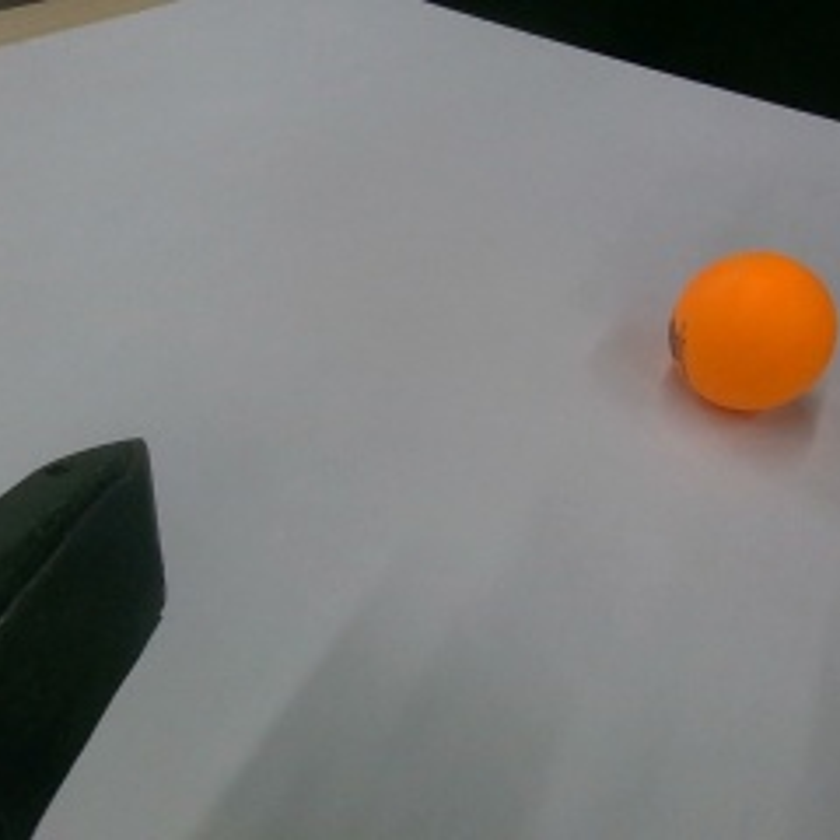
Does the orange ball have a width larger than 2.2 cm?
Yes
Need depth of the orange ball from the camera. Measure in centimeters.
17.8 cm
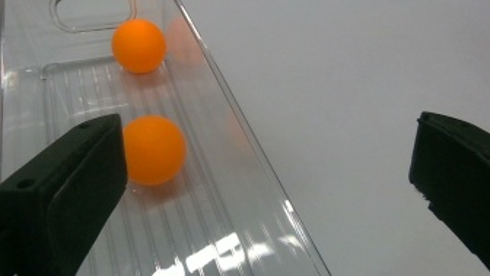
Need depth of the orange ball @ [139, 40] from the camera. Measure in centimeters.
22.6 cm
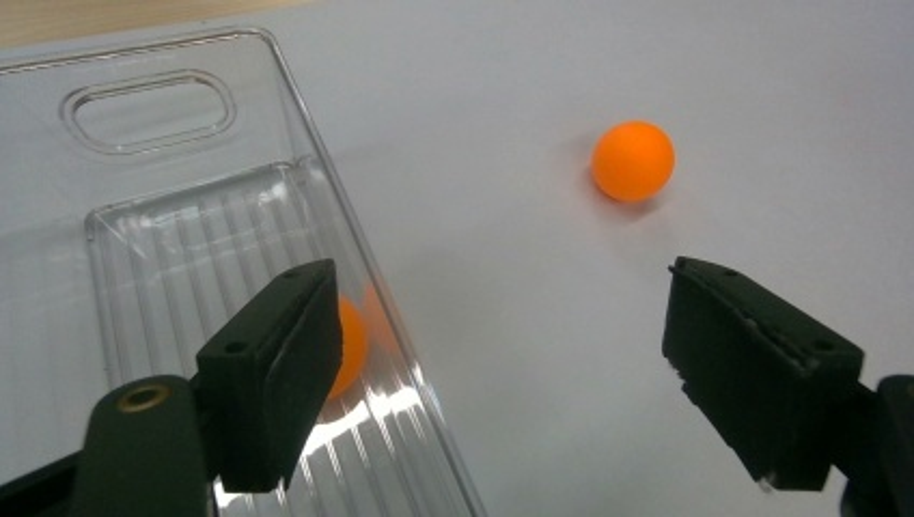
Need depth of the orange ball @ [632, 160] from the camera. Measure in centimeters.
22.4 cm
